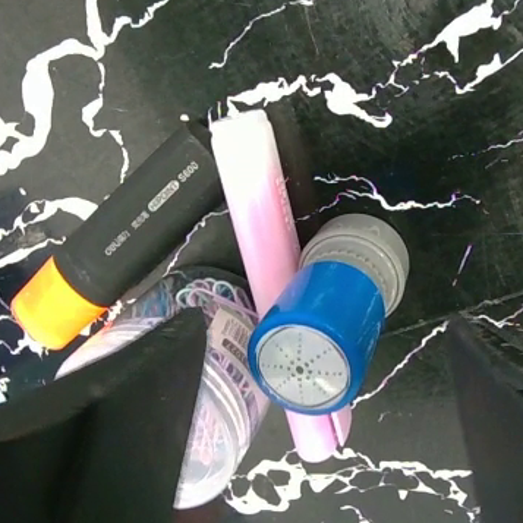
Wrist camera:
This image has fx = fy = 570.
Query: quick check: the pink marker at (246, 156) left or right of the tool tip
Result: Hmm, left.
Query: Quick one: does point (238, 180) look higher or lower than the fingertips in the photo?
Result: In the photo, point (238, 180) appears higher than the fingertips.
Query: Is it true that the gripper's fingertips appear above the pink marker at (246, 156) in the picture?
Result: No.
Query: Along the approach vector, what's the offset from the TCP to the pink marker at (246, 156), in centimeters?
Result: About 4.2 centimeters along the axis.
